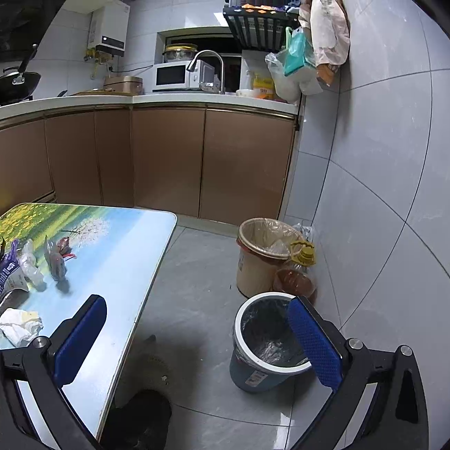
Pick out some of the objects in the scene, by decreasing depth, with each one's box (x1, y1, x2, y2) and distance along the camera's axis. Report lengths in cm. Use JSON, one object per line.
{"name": "white microwave", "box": [152, 60, 215, 91], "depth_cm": 131.1}
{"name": "beige trash can", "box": [236, 218, 303, 297], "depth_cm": 90.1}
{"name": "clear plastic wrapper", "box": [238, 218, 303, 260], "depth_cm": 87.7}
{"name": "clear plastic wrapper", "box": [241, 298, 307, 367], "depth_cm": 59.4}
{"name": "blue trash can", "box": [230, 292, 311, 392], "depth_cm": 59.1}
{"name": "crumpled white tissue", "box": [17, 239, 43, 287], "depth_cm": 28.2}
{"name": "clear plastic wrapper", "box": [44, 236, 66, 281], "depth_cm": 26.7}

